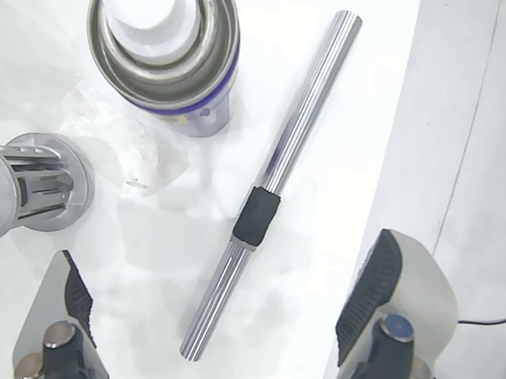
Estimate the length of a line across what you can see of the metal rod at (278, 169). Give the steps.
Actual size ≈ 23.5 cm
Edges: (187, 359), (353, 13)
Size in pixels = √((353 − 187)² + (359 − 13)²) = 384 px
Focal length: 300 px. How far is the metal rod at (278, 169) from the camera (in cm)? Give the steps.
Distance = focal length × actual size / size in pixels = 300 × 23.5 / 384 = 18.4 cm
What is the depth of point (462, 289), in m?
0.826
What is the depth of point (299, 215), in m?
0.194
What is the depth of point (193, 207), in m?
0.193
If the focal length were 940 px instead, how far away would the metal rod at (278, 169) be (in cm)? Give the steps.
Distance = focal length × actual size / size in pixels = 940 × 23.5 / 384 = 57.5 cm
